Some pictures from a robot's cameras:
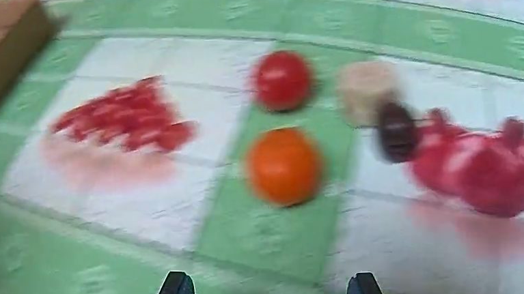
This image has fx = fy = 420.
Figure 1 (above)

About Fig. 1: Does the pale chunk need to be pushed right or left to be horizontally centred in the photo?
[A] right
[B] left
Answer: [B]
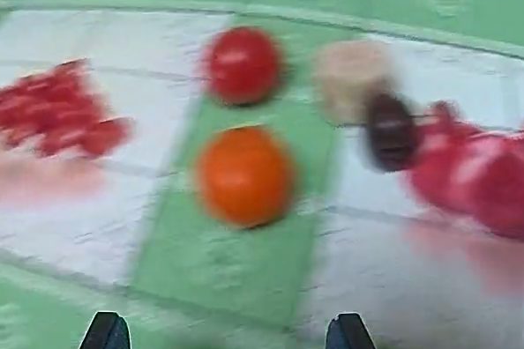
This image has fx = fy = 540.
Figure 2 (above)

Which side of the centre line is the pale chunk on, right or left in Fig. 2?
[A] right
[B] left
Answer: [A]
